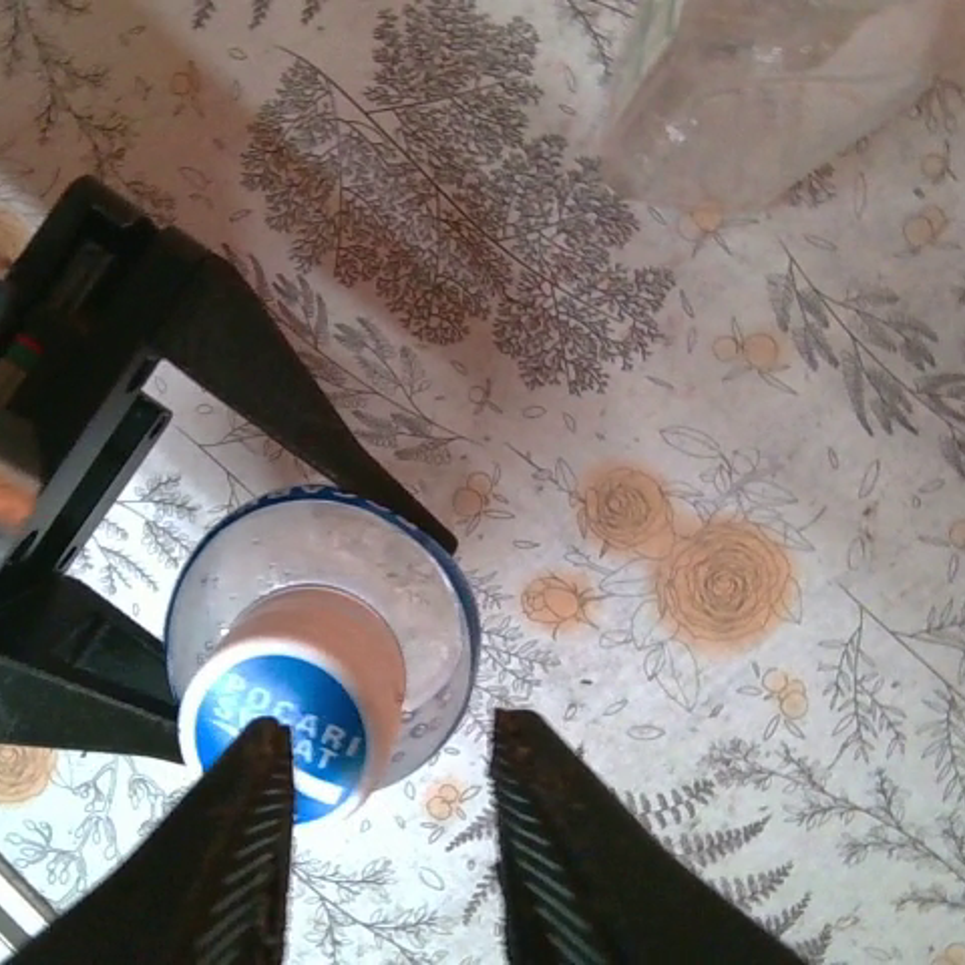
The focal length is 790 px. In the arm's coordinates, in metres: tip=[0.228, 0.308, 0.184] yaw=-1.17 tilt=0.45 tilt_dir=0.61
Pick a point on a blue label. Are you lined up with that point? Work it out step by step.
Blue label: pixel (286, 688)
Where the gripper would land: (416, 661)
Offset right in the image ≈ -0.020 m
Offset up in the image ≈ 0.000 m
Image right, in the arm's axes = (cos(yaw), sin(yaw)) = (cos(-1.17), sin(-1.17)) = (0.390, -0.921)
Image up, in the arm's axes = (-sin(yaw), cos(yaw)) = (0.921, 0.390)
Move = offset right × image right + offset up × image up = -0.020 × (0.390, -0.921) + 0.000 × (0.921, 0.390) = (-0.008, 0.018) m
Goal = tip + move = (0.228, 0.308) + (-0.008, 0.018) = (0.220, 0.326) m
Length of the move = √((-0.008)² + 0.018²) = 0.01970 m
Lined up (within 0.02 m)? 0.01970 < 0.02, so yes
